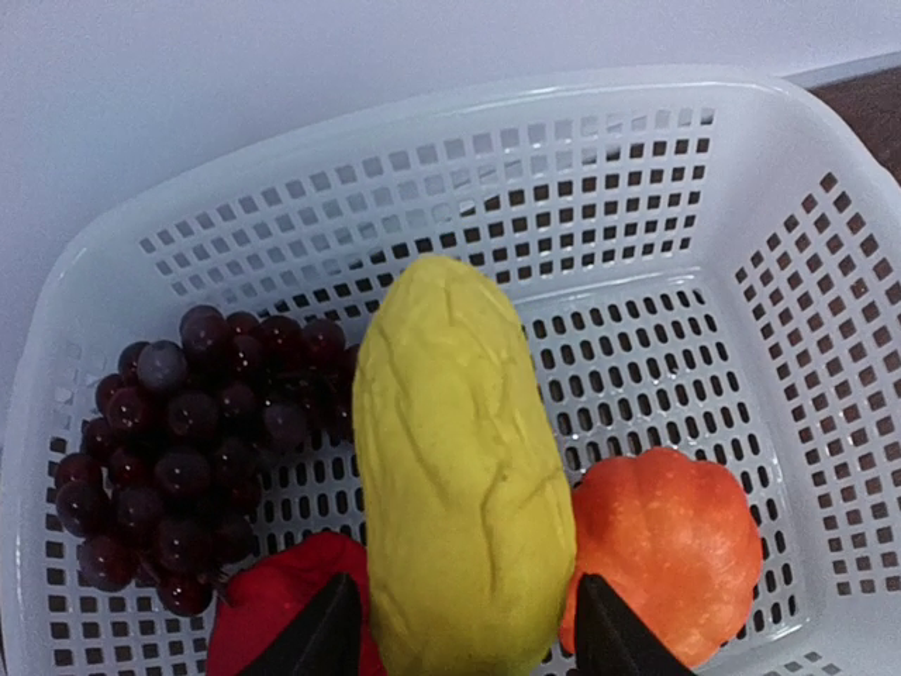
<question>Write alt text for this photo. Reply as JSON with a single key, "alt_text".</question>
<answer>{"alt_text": "A wrinkled yellow object between two dark gripper fingers above a white plastic basket holding a bunch of dark grapes, a red item and an orange-red, ribbed round item."}</answer>
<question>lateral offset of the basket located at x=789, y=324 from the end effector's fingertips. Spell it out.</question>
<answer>fourteen centimetres to the right</answer>
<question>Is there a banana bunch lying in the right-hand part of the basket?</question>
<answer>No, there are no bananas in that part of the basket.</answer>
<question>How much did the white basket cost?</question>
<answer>I can't tell what the basket cost from the photo.</answer>
